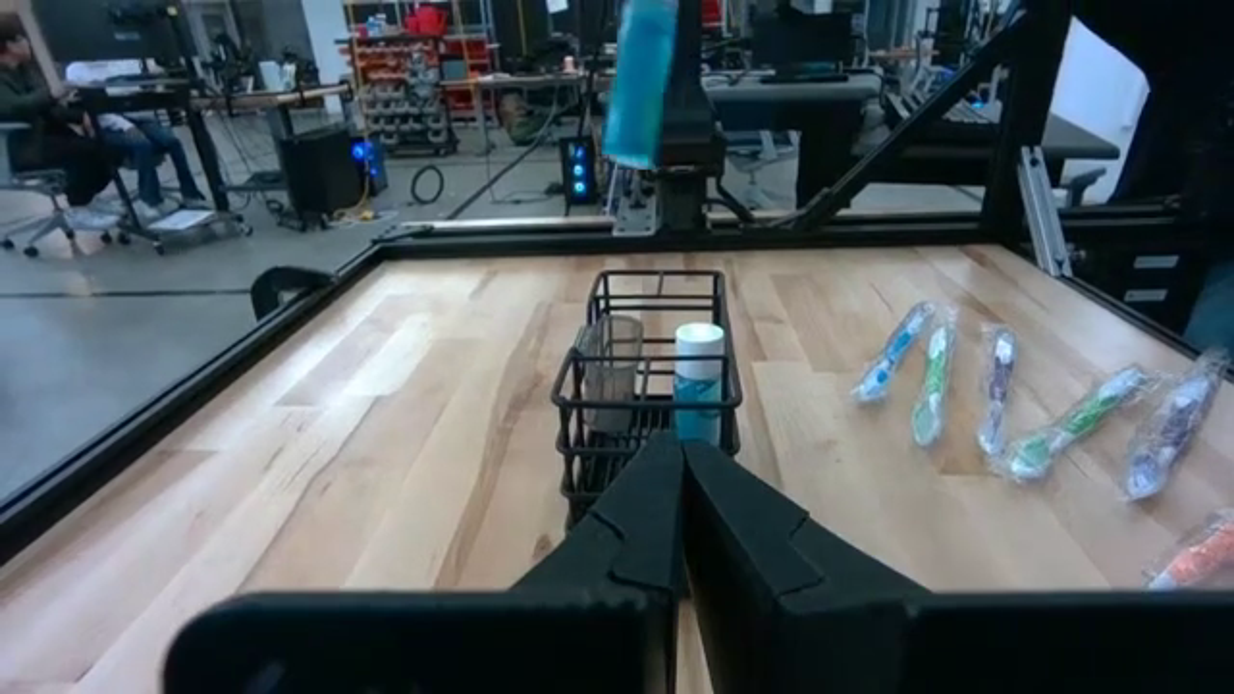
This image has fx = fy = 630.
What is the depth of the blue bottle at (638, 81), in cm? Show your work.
Actual size ≈ 2.3 cm
Edge pixels: (616, 78), (665, 86)
Size in pixels = √((665 − 616)² + (86 − 78)²) = 50 px
Depth = focal length × actual size ÷ size in pixels = 630 × 2.3 ÷ 50 = 29.0 cm
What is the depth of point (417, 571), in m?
0.365
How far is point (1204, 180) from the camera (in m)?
0.726
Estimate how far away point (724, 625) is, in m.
0.078
